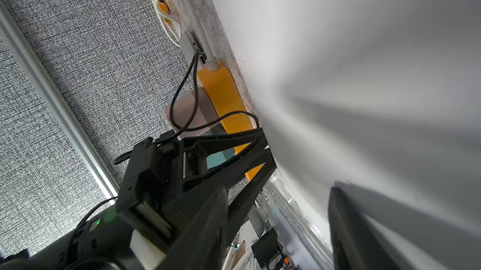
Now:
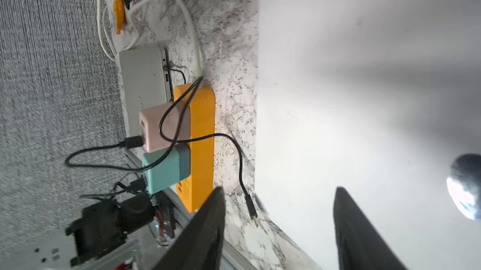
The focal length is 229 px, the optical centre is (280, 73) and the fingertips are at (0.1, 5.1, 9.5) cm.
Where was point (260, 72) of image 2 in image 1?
[233, 49]
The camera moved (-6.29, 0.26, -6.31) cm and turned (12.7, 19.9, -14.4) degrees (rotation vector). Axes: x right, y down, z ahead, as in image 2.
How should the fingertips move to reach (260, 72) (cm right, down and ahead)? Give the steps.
In image 1: (233, 49)
Lens distortion: small
Without the rotation = (233, 49) rotated by (-12.7, -19.9, 14.4) degrees = (143, 77)
Disparity in x = 143 - 260 = -117 px
Pixels from centre = 143 - 280 = -137 px
Depth = (focal length · move right - pixels from centre · move ahead) / disparity = (229 · (-6.29) - (-137) · (-6.31)) / (-117) = (-1440.41 - 864.47) / (-117) = -2304.88 / (-117) = 19.7 cm
Right of the camera = (x - centre x) · depth / focal length = (260 - 280) · 19.7 / 229 = -1.7 cm
Down from the camera = (y - centre y) · depth / focal length = (72 - 73) · 19.7 / 229 = -0.1 cm
From the fingertips = (right, down, depth) - fingertips = (-1.7, -0.1, 19.7) - (0.1, 5.1, 9.5) = (-1.8, -5.2, 10.2) cm
Between the fingers? no
